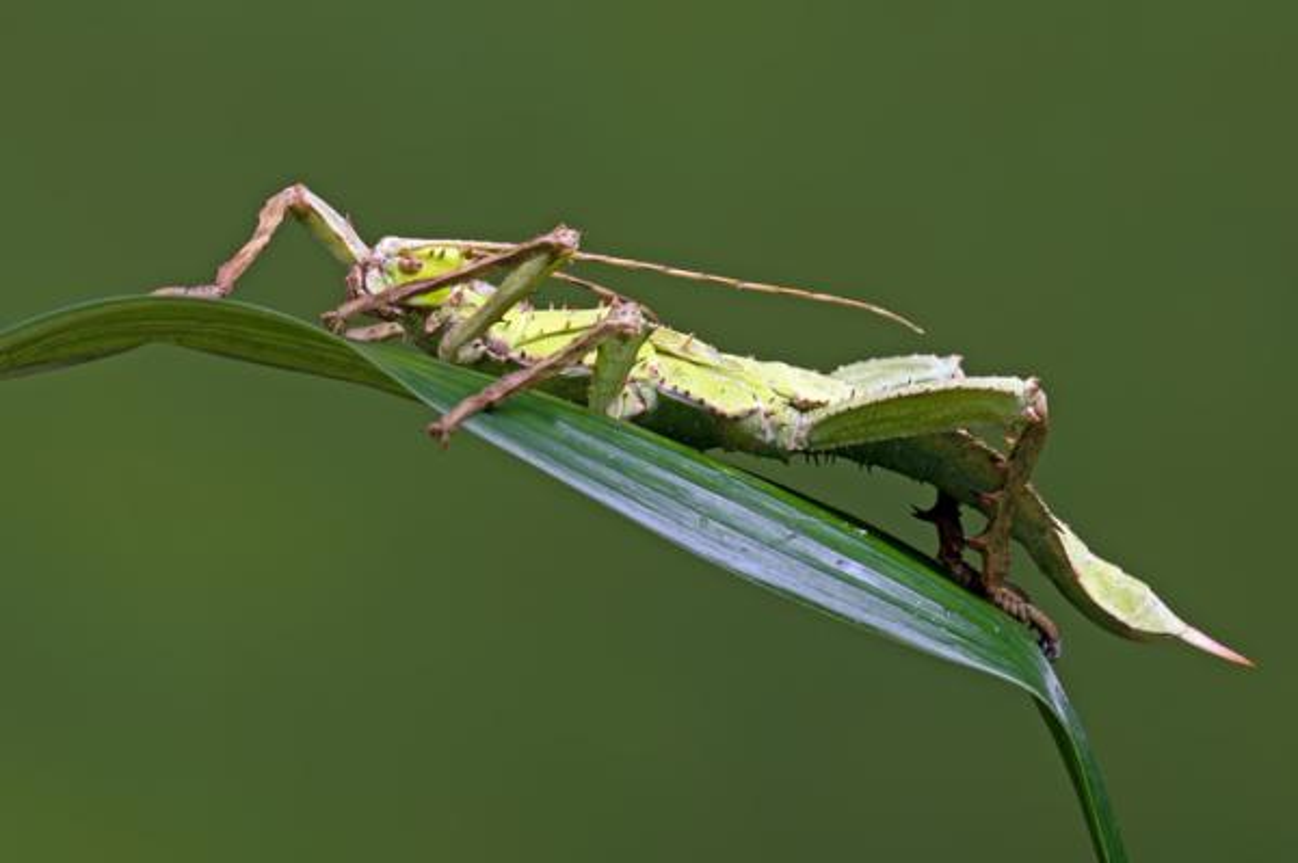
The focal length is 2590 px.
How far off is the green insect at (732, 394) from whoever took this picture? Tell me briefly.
The green insect at (732, 394) sits about 14.4 inches away.

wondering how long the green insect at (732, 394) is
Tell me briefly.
5.8 inches or so.

